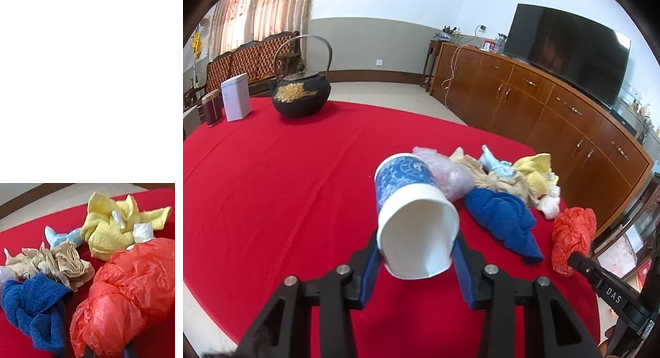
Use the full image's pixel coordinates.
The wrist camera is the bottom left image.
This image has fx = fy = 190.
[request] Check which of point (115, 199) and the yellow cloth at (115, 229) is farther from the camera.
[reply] Point (115, 199).
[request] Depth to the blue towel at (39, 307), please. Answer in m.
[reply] 0.171 m.
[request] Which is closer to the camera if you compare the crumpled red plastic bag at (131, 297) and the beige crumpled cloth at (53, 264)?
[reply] The crumpled red plastic bag.
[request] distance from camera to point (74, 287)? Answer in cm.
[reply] 19.6 cm.
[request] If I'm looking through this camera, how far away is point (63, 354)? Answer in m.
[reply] 0.153 m.
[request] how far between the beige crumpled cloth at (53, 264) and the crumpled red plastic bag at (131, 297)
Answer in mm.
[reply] 112 mm.
